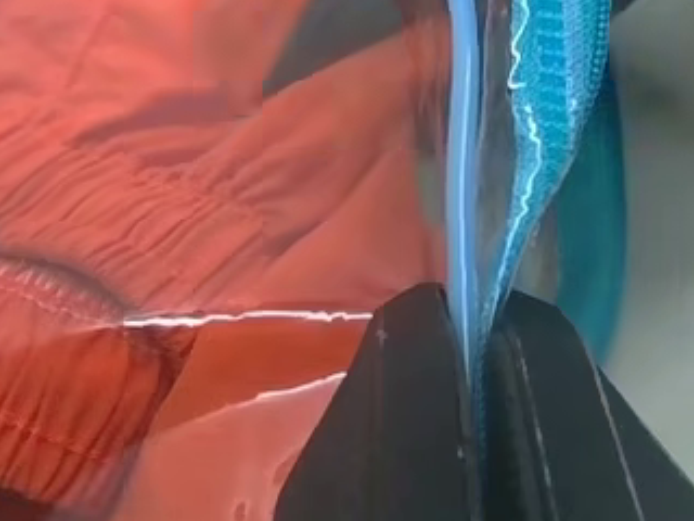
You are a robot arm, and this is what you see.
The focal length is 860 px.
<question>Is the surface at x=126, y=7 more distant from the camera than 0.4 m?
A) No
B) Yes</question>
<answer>A</answer>
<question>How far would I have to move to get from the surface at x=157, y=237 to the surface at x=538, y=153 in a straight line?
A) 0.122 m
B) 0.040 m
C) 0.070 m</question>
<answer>C</answer>
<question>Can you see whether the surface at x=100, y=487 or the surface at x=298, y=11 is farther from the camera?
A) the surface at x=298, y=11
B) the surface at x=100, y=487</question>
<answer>A</answer>
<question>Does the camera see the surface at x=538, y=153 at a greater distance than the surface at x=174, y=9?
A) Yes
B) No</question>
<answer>B</answer>
